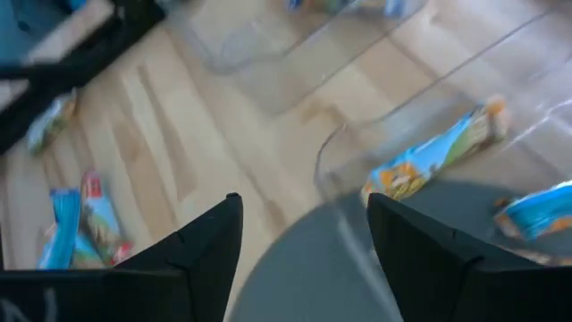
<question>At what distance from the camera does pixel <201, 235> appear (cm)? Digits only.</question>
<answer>7.3</answer>
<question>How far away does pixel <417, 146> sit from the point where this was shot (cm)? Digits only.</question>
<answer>25.0</answer>
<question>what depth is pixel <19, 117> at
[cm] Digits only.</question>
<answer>48.0</answer>
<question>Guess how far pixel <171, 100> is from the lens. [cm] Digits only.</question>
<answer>39.7</answer>
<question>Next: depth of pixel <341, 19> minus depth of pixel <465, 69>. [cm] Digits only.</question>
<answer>6.4</answer>
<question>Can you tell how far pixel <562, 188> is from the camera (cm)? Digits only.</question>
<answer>20.3</answer>
